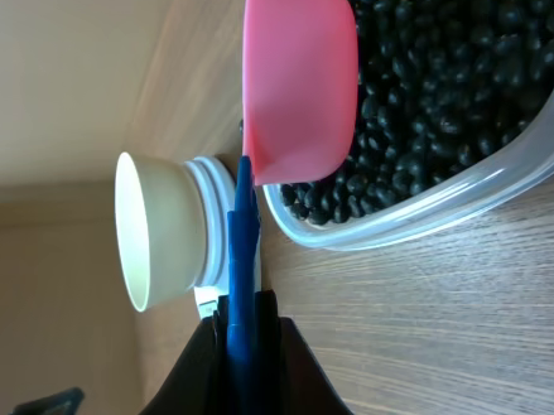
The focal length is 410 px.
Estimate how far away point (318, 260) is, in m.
0.308
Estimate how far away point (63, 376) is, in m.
1.019
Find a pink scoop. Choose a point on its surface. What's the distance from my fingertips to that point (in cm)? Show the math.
Where the fingertips would meet: pixel (249, 337), depth ~ 9.5 cm
Pink scoop: pixel (300, 48), depth ~ 12.1 cm
Ahead = object depth - fingertip depth = 12.1 - 9.5 = 2.6 cm
Right of the fingertips ~ 1.5 cm
Down from the fingertips ~ -7.6 cm
Straight-line distance = sqrt(ahead**2 + right**2 + down**2) = sqrt(2.6**2 + 1.5**2 + (-7.6)**2) = 8.2 cm
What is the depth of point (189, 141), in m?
0.552
